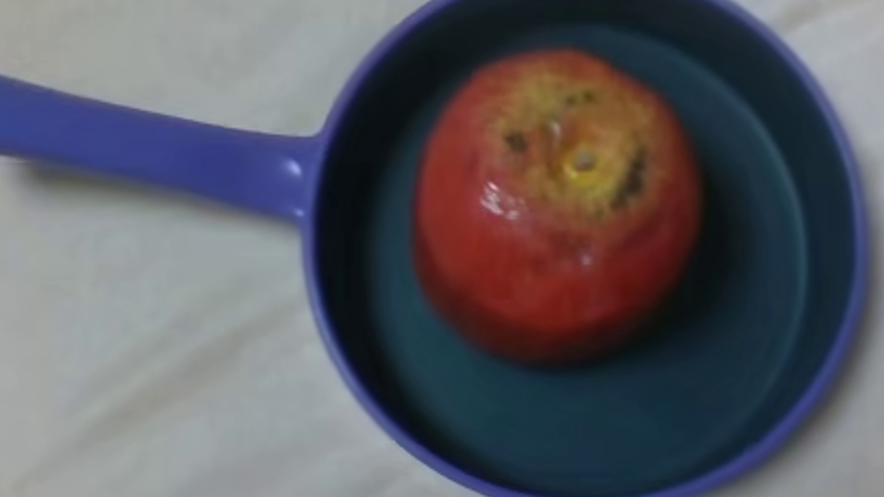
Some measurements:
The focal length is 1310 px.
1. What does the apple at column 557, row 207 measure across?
6.7 centimeters
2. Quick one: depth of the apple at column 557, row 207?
29.5 centimeters
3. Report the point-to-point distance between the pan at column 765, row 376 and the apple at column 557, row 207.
9.2 centimeters
